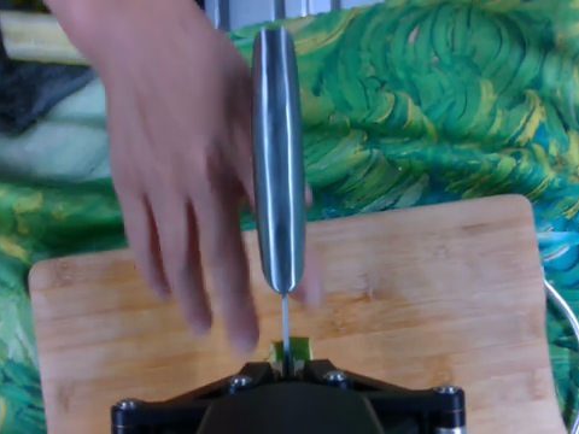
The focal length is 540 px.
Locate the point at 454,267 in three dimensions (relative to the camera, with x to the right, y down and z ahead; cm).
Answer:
(11.2, 3.4, 36.8)

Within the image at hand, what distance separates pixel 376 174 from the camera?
0.372 metres

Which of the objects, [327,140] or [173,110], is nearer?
[173,110]

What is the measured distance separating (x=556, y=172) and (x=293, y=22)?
21.5cm

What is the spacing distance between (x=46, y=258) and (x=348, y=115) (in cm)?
22.8

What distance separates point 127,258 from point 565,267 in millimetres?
303

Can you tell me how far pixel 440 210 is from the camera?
37.2cm

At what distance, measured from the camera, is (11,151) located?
0.375 meters

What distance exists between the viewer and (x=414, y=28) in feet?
1.289

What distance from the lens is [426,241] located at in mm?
369

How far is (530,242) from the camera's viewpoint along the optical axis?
37.1 cm

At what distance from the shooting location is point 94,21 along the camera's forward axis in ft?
0.767

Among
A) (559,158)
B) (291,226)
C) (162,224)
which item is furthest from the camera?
(559,158)

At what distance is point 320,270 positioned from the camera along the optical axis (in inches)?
14.37

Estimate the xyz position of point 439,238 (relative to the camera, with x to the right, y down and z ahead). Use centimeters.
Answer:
(10.2, 1.4, 37.0)

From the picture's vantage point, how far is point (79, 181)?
1.199ft

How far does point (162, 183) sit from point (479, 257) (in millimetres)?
226

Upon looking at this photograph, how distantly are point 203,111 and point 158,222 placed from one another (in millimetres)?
59

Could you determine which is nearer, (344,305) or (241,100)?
(241,100)

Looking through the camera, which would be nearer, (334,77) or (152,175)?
(152,175)

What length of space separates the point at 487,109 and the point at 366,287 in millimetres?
155

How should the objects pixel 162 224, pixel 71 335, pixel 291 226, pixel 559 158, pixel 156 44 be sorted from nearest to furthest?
pixel 291 226, pixel 156 44, pixel 162 224, pixel 71 335, pixel 559 158

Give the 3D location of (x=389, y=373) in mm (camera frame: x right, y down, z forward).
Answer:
(66, 104, 361)
